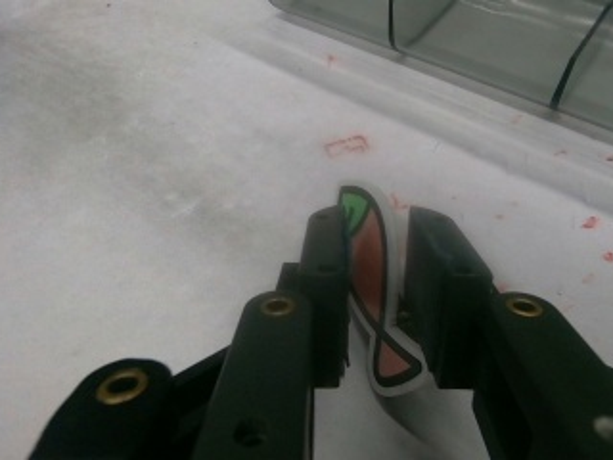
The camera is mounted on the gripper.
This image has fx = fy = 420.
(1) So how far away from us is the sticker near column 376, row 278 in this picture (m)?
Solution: Roughly 0.094 m
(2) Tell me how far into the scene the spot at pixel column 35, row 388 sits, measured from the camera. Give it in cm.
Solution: Roughly 11.1 cm
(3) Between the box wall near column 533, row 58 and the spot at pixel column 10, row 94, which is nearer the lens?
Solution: The box wall near column 533, row 58
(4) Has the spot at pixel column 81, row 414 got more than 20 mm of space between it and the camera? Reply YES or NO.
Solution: YES
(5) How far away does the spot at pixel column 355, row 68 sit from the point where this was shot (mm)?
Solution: Roughly 157 mm
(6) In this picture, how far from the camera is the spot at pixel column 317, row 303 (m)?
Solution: Roughly 0.072 m
